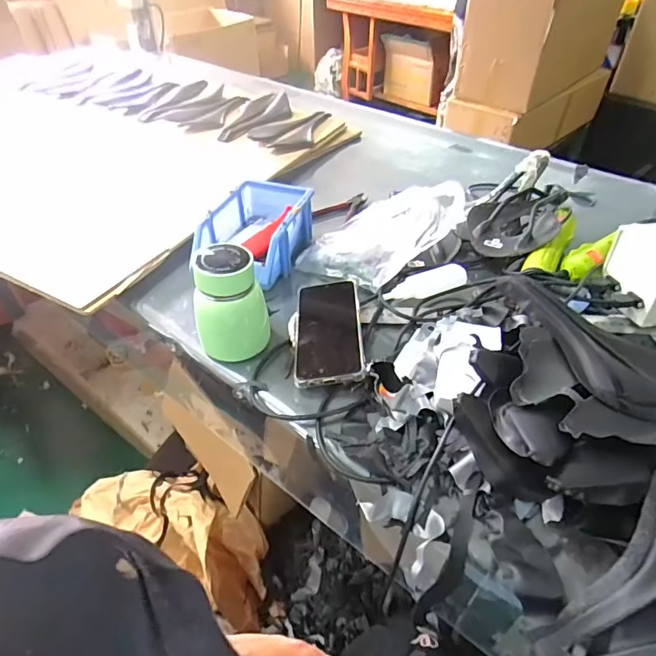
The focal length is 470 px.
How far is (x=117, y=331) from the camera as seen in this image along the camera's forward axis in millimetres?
1452

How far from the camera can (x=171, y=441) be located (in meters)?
1.196

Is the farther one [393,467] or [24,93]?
[24,93]

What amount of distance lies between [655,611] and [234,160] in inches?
36.82

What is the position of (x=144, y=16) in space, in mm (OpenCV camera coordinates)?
(-626, -1060, 1609)

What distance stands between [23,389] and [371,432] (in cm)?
162.3

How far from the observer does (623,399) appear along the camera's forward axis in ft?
1.431

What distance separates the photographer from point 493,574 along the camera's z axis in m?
0.387

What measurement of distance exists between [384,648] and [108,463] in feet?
4.018

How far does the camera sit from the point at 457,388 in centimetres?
49.3

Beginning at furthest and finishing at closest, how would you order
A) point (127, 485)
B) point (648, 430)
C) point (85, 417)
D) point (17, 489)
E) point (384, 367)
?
point (85, 417) → point (17, 489) → point (127, 485) → point (384, 367) → point (648, 430)

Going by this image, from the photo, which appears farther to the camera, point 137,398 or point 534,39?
point 534,39

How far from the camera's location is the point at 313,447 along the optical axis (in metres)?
0.475

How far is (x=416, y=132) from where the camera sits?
41.88 inches

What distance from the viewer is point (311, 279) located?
0.681m

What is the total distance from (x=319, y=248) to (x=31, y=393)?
4.754 feet

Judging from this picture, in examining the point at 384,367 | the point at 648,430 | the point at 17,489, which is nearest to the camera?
the point at 648,430

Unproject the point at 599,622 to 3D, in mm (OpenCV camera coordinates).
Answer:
(200, 217, 348)

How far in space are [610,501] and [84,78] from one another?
1.504 meters

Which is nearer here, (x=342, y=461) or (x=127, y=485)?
(x=342, y=461)

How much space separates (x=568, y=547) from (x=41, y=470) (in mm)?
1527

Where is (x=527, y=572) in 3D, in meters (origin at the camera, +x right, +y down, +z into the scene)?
(0.161, 0.197, 0.380)

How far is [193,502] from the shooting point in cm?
89.3
